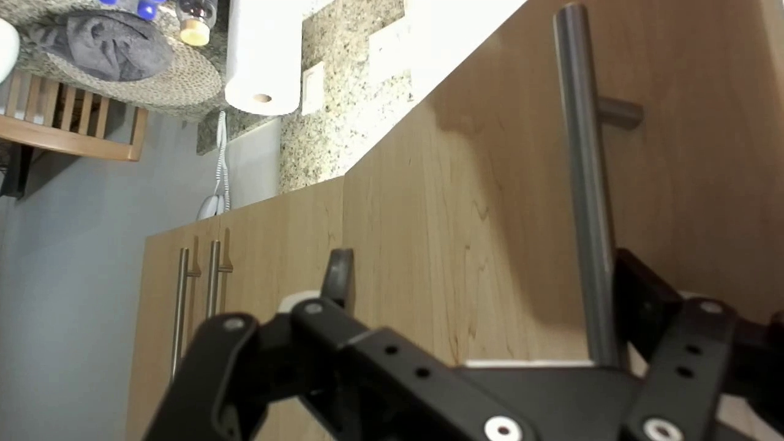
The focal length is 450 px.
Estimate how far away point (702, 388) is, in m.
0.081
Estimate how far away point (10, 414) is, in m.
2.547
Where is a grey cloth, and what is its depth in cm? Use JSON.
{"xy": [111, 46], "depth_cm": 94.6}
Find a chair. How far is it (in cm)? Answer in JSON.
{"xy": [67, 139], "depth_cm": 143.0}
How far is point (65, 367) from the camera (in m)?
2.066
